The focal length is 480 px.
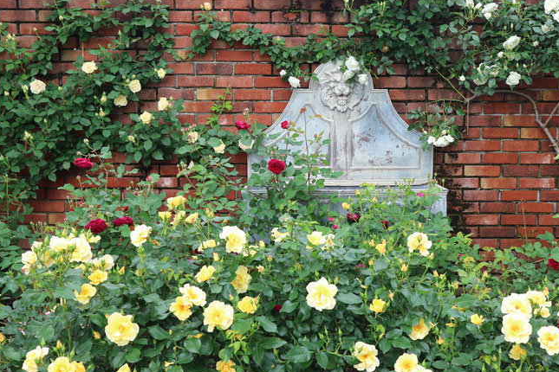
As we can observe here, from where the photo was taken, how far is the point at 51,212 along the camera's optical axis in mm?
2800

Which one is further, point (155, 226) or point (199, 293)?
point (155, 226)

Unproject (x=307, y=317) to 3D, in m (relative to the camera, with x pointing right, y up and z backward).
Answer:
(0.08, -0.40, -1.47)

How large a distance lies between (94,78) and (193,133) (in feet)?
2.05

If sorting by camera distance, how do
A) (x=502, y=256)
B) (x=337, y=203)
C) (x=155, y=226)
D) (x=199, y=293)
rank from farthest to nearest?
(x=337, y=203) → (x=502, y=256) → (x=155, y=226) → (x=199, y=293)

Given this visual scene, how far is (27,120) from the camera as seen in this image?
2.66 meters

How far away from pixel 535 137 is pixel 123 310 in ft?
7.76

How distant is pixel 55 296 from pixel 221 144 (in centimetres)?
141

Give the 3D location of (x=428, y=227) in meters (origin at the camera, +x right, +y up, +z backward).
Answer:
(0.65, -0.18, -2.09)

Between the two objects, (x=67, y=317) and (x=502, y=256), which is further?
(x=502, y=256)

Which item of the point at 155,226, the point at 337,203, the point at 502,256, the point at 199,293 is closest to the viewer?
the point at 199,293

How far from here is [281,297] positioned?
154cm

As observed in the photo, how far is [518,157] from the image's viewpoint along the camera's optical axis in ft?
8.83

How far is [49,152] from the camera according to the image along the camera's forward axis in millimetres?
2751

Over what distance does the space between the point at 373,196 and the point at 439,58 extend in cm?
93

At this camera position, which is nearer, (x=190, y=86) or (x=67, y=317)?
(x=67, y=317)

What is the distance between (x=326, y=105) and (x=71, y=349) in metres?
1.82

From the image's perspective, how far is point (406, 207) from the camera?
228 cm

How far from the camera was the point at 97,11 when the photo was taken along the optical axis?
269cm

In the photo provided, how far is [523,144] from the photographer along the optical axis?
8.81 feet

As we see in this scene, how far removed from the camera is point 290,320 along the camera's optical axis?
1.52 m

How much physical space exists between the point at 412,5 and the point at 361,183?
103 centimetres

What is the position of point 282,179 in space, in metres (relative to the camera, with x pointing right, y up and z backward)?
(0.02, 0.03, -2.50)
